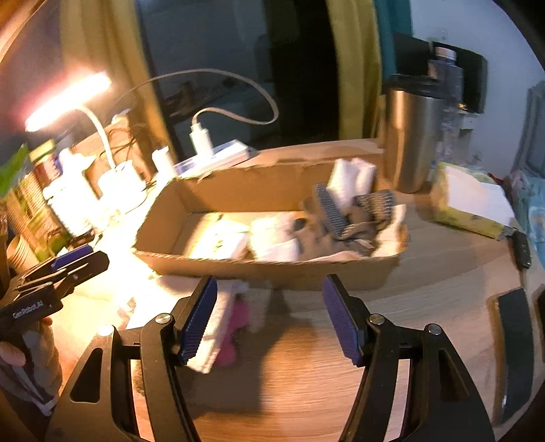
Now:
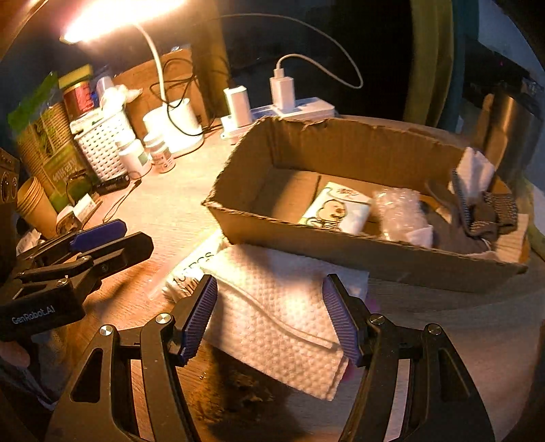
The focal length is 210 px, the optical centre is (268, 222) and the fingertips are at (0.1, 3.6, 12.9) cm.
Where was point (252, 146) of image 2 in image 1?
[165, 202]
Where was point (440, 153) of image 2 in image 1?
[311, 172]
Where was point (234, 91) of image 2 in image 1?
[159, 153]
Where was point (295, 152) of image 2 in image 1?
[200, 200]
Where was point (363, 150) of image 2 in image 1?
[247, 187]
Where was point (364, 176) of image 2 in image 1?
[255, 208]
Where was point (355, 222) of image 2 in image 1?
[234, 248]
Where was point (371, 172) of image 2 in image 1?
[258, 203]
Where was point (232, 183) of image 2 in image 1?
[151, 233]
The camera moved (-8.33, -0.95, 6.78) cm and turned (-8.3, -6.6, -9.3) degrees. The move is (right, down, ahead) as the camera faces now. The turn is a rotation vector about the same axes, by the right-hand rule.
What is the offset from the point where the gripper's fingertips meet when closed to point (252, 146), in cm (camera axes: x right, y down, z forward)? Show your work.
In image 1: (165, 202)
Lens distortion: too large to triangulate
Estimated depth ≈ 19.2 cm
Right of the camera ≈ -1.5 cm
Down from the camera ≈ -7.4 cm
Offset = (right, down, depth) − fingertips = (-1.5, -7.4, 19.2) − (0.1, 3.6, 12.9) = (-1.6, -11.0, 6.3) cm
Between the fingers? no
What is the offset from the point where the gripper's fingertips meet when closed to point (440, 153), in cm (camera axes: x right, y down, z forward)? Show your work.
In image 1: (311, 172)
Lens distortion: too large to triangulate
Estimated depth ≈ 14.8 cm
Right of the camera ≈ 17.0 cm
Down from the camera ≈ -6.9 cm
Offset = (right, down, depth) − fingertips = (17.0, -6.9, 14.8) − (0.1, 3.6, 12.9) = (16.9, -10.5, 1.9) cm
Between the fingers? no
